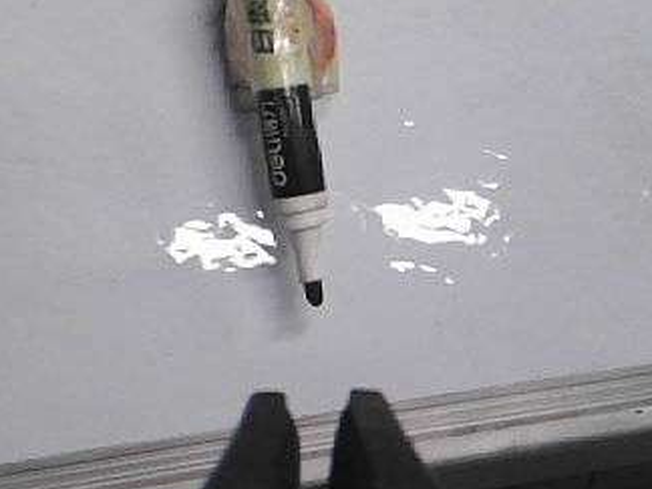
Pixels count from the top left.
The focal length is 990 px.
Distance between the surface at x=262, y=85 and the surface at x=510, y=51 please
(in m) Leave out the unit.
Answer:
0.079
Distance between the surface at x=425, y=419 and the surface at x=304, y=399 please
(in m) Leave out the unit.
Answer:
0.035
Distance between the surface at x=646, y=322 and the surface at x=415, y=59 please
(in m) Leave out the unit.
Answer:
0.104
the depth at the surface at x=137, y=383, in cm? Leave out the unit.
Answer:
26.5
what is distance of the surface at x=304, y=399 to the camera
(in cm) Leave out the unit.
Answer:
27.6
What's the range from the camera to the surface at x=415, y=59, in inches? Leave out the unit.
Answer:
10.9
